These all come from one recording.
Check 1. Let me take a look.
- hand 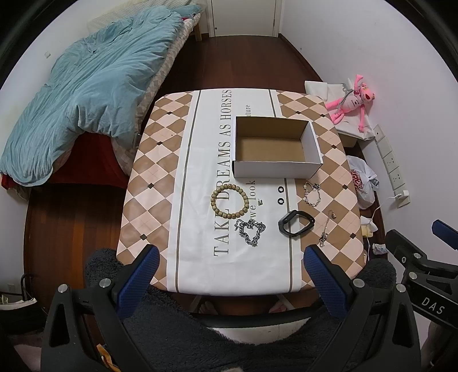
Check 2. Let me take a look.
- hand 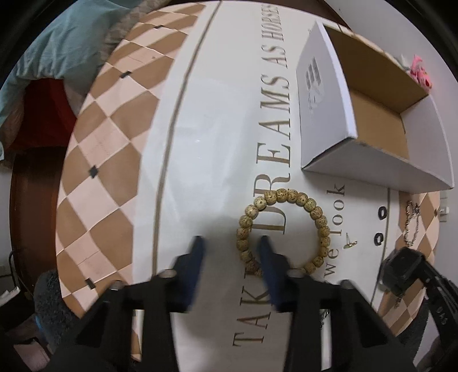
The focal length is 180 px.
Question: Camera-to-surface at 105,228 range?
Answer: ~13.0 cm

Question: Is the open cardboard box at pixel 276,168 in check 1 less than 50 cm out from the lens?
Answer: Yes

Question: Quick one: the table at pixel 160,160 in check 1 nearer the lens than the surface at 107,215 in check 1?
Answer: Yes

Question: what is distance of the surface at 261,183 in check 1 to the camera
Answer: ~37.8 cm

